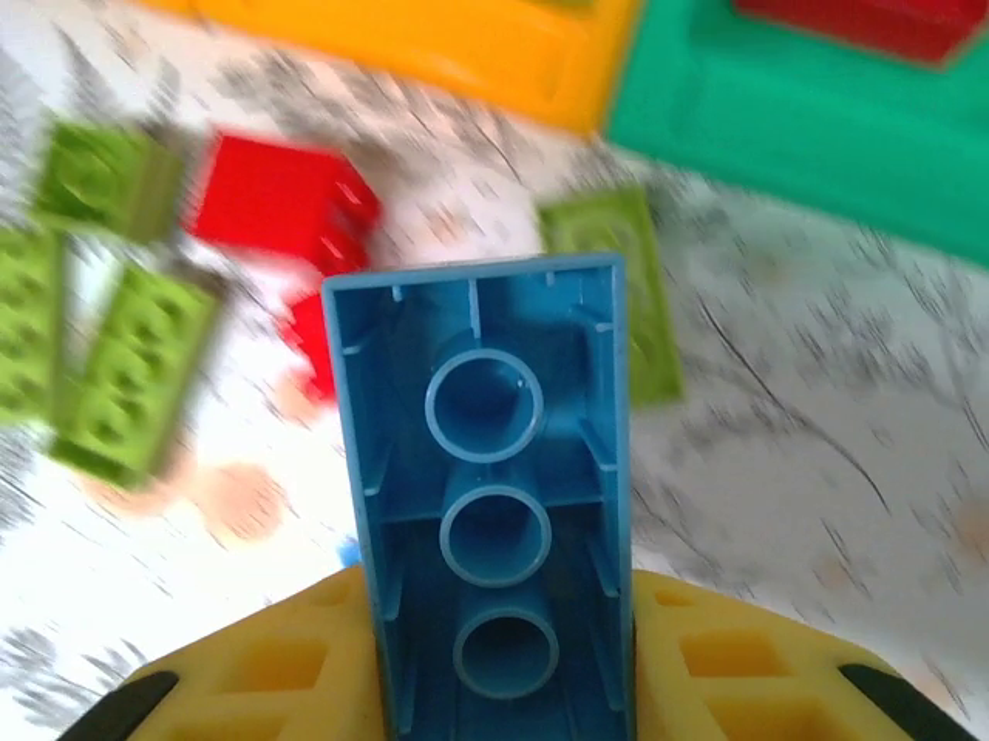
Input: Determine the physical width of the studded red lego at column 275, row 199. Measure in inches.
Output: 1.2
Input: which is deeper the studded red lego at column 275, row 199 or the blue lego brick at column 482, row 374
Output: studded red lego
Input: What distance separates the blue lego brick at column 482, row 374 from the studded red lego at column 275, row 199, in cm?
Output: 10.8
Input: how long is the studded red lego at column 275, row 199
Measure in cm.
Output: 4.7
